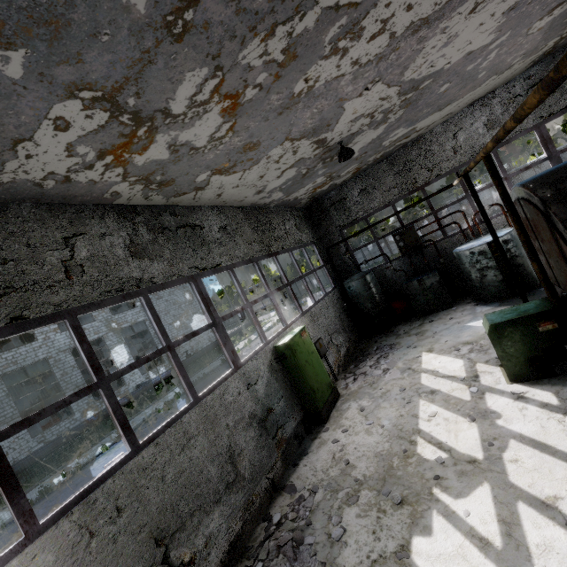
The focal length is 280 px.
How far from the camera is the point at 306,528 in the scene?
4.92m

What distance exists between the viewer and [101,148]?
4.10 meters

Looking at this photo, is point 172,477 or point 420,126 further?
point 420,126

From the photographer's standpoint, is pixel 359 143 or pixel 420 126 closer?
pixel 359 143

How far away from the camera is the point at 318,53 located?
4312 millimetres

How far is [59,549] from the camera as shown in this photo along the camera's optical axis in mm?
3350

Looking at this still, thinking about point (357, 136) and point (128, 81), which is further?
point (357, 136)

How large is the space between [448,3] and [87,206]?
7.07m

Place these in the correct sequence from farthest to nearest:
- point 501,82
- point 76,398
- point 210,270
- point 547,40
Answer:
1. point 501,82
2. point 547,40
3. point 210,270
4. point 76,398

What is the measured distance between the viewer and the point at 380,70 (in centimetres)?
555

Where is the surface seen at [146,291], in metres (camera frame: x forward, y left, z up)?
(5.58, 2.70, -0.15)

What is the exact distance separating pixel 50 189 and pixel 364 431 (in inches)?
307

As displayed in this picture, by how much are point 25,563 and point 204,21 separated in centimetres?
621

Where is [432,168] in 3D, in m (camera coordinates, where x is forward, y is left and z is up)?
(11.67, -6.15, 4.72)

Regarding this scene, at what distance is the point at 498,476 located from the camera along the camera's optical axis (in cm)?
424

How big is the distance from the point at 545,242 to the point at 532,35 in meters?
6.23

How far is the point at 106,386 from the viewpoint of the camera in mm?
4410

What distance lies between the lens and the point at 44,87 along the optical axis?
293 cm

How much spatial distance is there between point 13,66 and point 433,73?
26.1ft

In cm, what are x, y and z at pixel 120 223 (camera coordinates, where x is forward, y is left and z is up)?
(565, 324, 119)

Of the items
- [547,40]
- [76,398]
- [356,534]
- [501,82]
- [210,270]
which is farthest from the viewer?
[501,82]

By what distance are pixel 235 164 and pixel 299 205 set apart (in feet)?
23.8

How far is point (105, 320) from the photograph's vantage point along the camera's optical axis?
27469 mm
